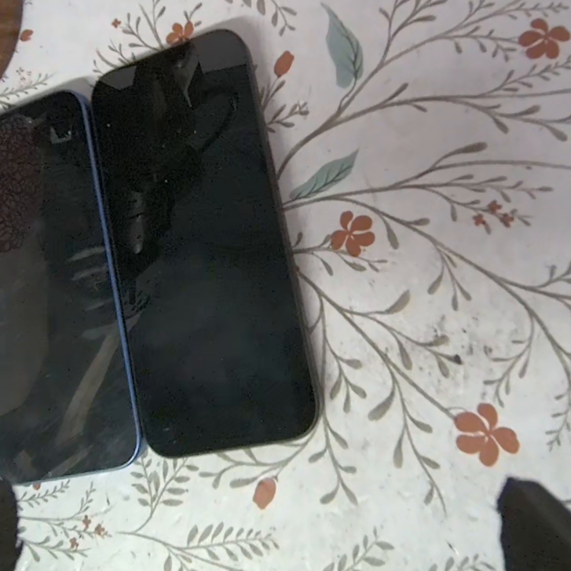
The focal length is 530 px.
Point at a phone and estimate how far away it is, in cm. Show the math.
Position in the image: (221, 366)
Endpoints: (162, 51), (235, 447)
Size in pixels = √((235 - 162)² + (447 - 51)²) = 403 px
Physical size ≈ 14.6 cm
Distance from the camera = focal length × physical size / size in pixels = 530 × 14.6 / 403 = 19.2 cm
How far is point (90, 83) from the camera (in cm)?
23.4
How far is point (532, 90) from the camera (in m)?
0.181
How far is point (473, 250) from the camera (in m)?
0.181
